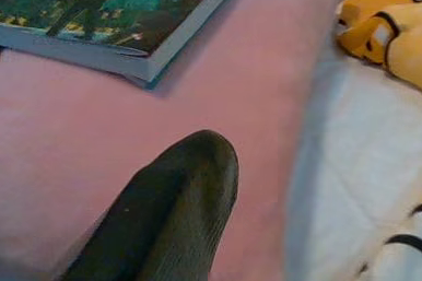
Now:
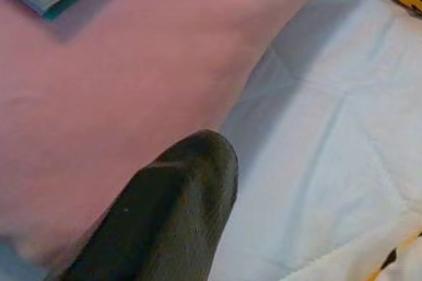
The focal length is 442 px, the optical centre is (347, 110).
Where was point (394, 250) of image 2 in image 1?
[364, 262]
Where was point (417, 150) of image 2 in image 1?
[377, 177]
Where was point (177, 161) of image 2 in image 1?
on the gripper
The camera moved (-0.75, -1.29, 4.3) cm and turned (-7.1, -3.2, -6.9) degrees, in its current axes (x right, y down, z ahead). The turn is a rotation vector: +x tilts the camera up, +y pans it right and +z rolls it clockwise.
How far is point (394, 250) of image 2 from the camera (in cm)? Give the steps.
Match in image 1: (364, 262)
Lens distortion: small
Without the rotation = (364, 262) rotated by (7.1, 3.2, 6.9) degrees = (373, 206)
Parallax in y = 206 − 250 = -44 px
Pixels from centre = 206 − 110 = 96 px
Depth = (focal length × move down − pixels from centre × move ahead) / parallax = (442 × (-1.29) − 96 × 4.3) / (-44) = (-570.18 − 412.8) / (-44) = -982.98 / (-44) = 22.3 cm
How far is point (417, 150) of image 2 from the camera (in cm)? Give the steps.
Match in image 1: (377, 177)
Lens distortion: small
Without the rotation = (377, 177) rotated by (7.1, 3.2, 6.9) degrees = (396, 127)
Parallax in y = 127 − 150 = -23 px
Pixels from centre = 127 − 110 = 17 px
Depth = (focal length × move down − pixels from centre × move ahead) / parallax = (442 × (-1.29) − 17 × 4.3) / (-23) = (-570.18 − 73.1) / (-23) = -643.28 / (-23) = 28.0 cm
